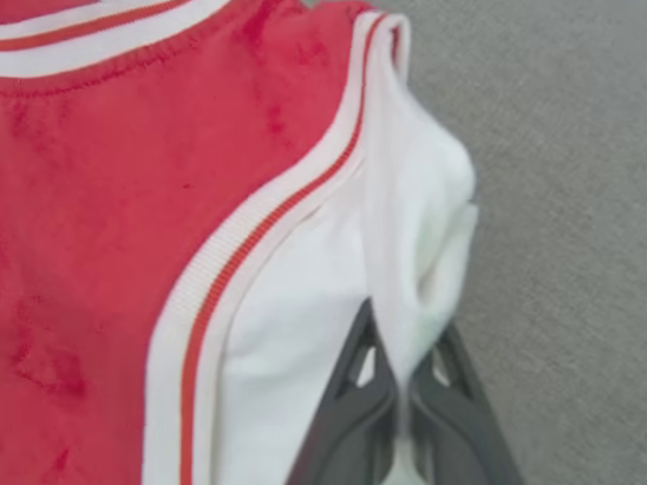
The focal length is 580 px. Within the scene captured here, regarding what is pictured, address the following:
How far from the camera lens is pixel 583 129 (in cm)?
26.2

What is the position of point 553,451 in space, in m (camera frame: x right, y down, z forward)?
(0.088, 0.081, 0.208)

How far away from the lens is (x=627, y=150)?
10.13 inches

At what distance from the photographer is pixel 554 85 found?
0.891 feet

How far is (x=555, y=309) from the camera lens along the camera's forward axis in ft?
0.745

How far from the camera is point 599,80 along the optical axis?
274 mm

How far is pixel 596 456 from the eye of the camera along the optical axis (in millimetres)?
206

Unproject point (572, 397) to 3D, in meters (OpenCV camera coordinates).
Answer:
(0.098, 0.061, 0.214)

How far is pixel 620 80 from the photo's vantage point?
0.902ft

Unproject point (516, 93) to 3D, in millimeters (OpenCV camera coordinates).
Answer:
(92, -71, 269)

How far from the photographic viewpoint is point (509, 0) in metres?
0.294

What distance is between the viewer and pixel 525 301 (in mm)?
228
